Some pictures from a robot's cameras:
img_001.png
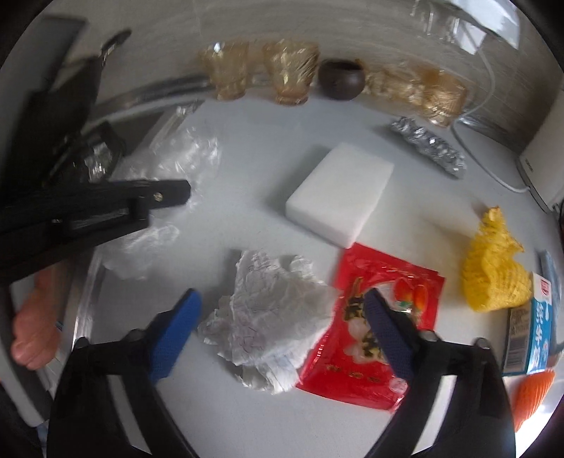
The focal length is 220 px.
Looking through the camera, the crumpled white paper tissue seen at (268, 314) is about 12 cm away.
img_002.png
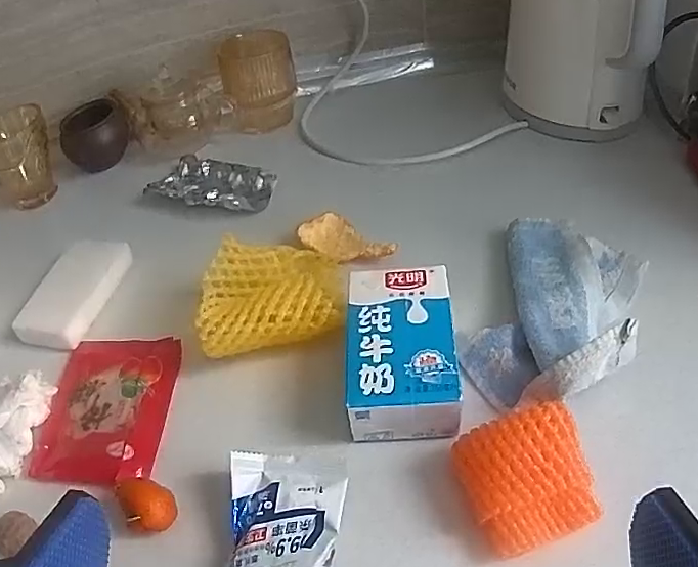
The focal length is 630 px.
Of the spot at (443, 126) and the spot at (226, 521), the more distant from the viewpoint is the spot at (443, 126).
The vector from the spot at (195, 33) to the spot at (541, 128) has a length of 36 cm.
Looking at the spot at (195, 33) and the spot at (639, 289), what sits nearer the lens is the spot at (639, 289).
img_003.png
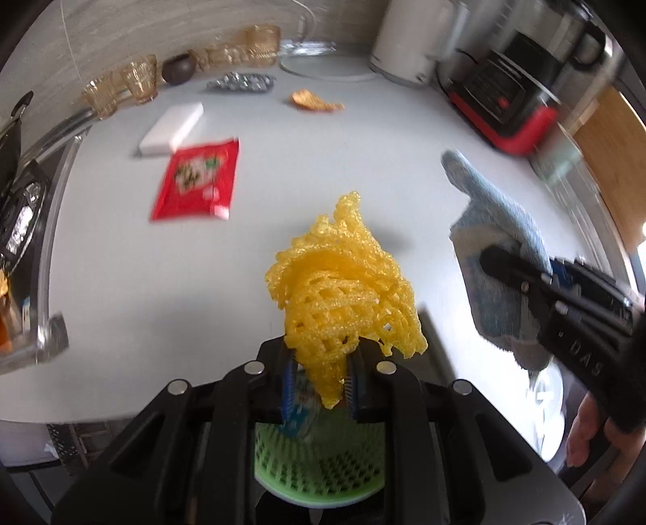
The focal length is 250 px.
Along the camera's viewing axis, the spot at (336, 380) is 9 cm out.
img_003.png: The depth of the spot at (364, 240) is 11 cm.
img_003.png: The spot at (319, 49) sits 44 cm from the camera.
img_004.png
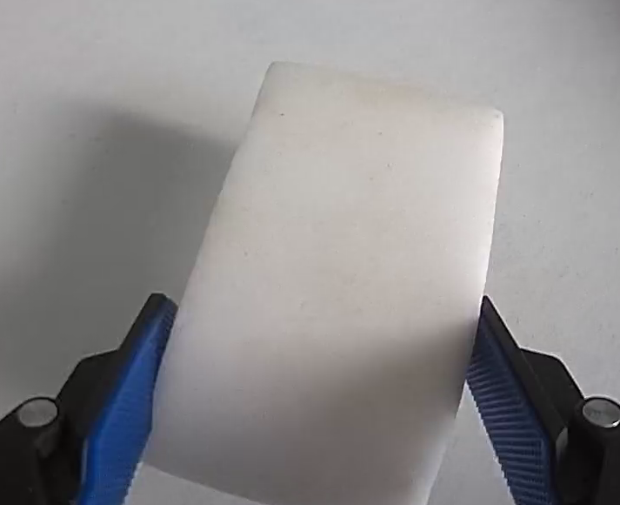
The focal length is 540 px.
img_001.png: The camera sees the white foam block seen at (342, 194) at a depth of 17 cm.
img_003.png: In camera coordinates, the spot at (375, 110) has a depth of 35 cm.
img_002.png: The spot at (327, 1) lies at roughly 61 cm from the camera.
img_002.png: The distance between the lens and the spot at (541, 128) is 58 cm.
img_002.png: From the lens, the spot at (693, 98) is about 55 cm away.
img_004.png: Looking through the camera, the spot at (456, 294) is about 11 cm away.
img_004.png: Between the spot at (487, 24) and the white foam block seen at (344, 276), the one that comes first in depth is the white foam block seen at (344, 276).
